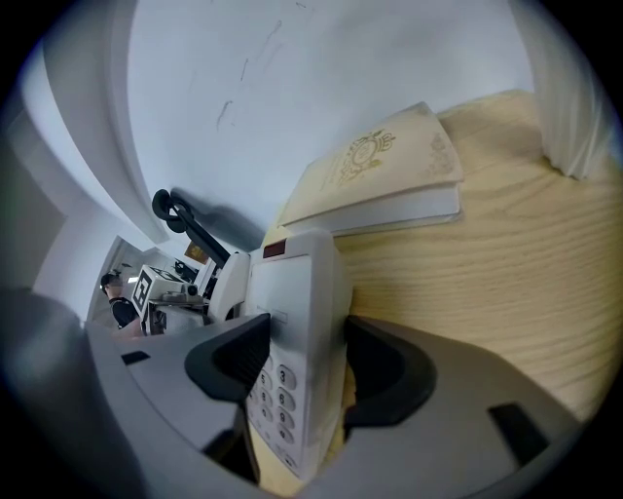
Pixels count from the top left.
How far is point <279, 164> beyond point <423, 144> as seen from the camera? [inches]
About 8.8 in.

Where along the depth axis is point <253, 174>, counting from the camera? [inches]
About 14.1 in.

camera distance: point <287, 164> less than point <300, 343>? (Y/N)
N.

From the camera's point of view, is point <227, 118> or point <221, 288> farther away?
Point <227, 118>.

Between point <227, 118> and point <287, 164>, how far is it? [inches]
About 6.6 in.

